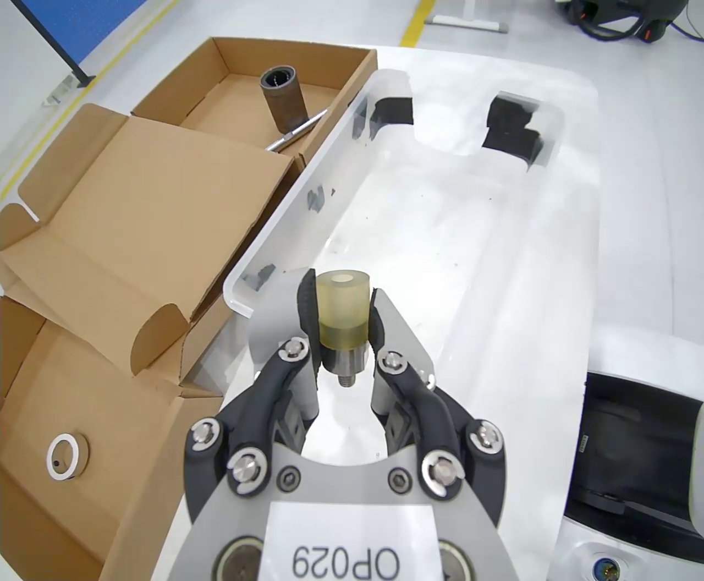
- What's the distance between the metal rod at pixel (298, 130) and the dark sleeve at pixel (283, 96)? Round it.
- About 5 cm.
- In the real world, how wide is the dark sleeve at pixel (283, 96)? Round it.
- Approximately 5 cm.
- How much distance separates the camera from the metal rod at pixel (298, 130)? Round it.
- Roughly 38 cm.
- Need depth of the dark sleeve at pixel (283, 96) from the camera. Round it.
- Looks like 35 cm.
